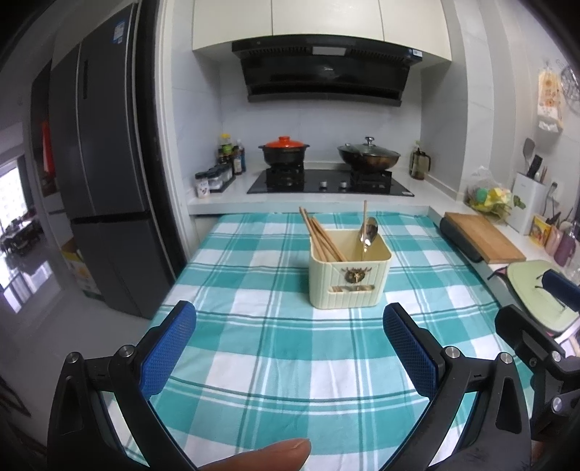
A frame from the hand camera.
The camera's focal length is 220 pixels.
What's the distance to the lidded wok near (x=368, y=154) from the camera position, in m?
0.868 meters.
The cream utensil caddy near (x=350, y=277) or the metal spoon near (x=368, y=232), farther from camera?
The metal spoon.
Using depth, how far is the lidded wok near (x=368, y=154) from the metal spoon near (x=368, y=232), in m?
0.555 meters.
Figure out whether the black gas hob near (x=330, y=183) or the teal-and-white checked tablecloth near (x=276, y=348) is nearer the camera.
The teal-and-white checked tablecloth.
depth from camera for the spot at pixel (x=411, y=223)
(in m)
0.759 meters.
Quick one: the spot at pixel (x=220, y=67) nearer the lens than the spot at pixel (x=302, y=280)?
Nope.
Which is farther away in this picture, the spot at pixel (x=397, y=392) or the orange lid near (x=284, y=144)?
The orange lid near (x=284, y=144).
